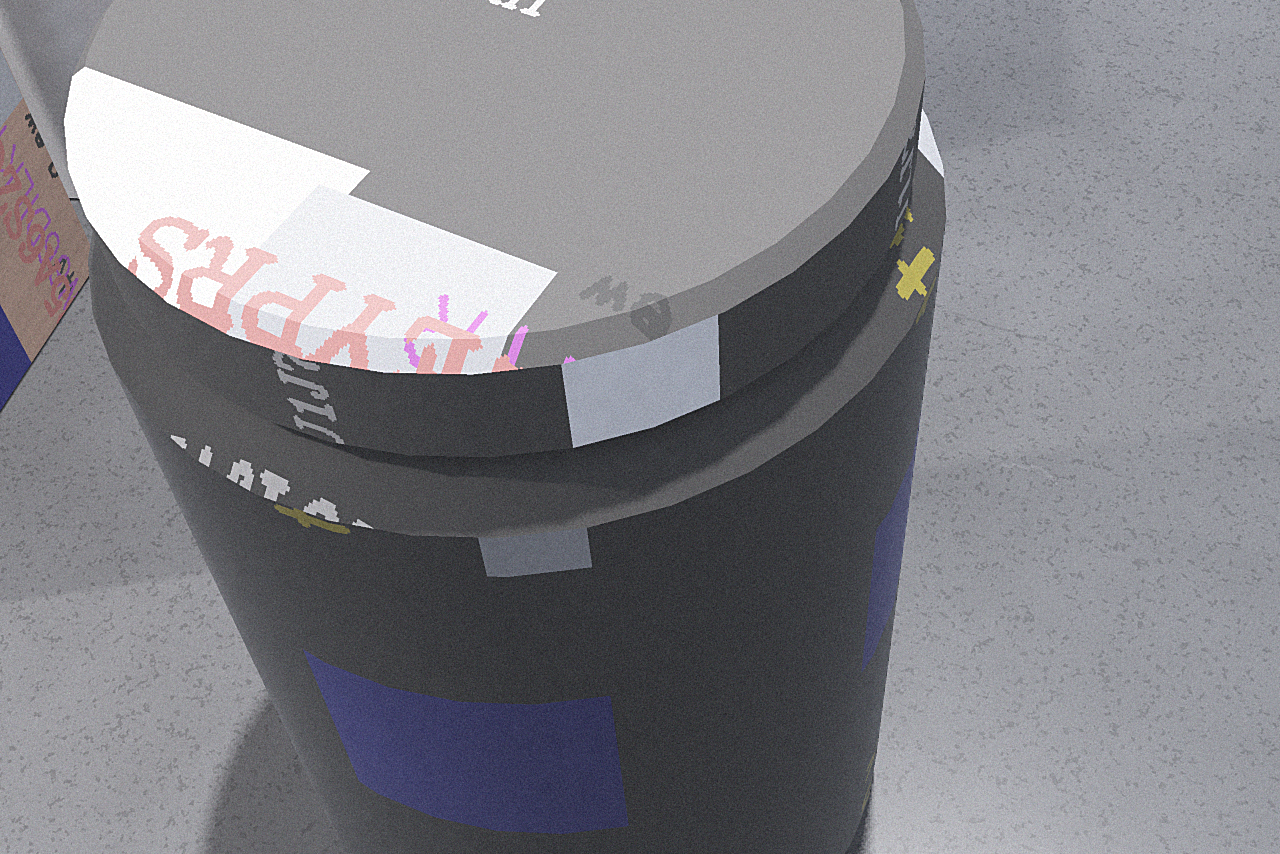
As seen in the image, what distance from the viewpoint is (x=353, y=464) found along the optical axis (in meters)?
0.142

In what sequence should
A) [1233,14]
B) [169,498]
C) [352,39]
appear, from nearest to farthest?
[352,39]
[169,498]
[1233,14]

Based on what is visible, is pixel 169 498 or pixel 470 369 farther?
pixel 169 498

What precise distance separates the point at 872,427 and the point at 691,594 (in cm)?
2.4

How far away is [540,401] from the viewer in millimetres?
133

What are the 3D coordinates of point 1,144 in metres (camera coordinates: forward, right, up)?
(0.302, -0.120, 0.053)

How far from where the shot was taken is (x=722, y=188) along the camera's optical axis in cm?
13.8

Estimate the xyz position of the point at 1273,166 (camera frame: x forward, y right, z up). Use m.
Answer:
(0.341, 0.134, 0.055)

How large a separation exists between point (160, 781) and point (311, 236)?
156 mm

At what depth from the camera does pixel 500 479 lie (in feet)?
0.461

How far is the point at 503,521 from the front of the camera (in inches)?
5.55

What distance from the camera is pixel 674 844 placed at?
0.197m

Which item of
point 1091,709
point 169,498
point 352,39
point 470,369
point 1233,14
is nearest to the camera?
point 470,369

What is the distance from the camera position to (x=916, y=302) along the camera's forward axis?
0.509 feet

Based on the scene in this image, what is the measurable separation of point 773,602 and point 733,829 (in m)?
0.048

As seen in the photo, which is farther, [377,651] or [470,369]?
[377,651]

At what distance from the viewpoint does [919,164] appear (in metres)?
0.164

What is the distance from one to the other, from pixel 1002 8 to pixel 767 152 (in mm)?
260

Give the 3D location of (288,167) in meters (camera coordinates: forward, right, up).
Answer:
(0.143, -0.031, 0.023)

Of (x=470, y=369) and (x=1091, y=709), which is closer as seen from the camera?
(x=470, y=369)

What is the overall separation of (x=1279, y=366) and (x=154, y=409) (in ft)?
0.751

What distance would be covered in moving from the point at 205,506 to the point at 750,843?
8.8 centimetres

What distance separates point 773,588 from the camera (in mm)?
162
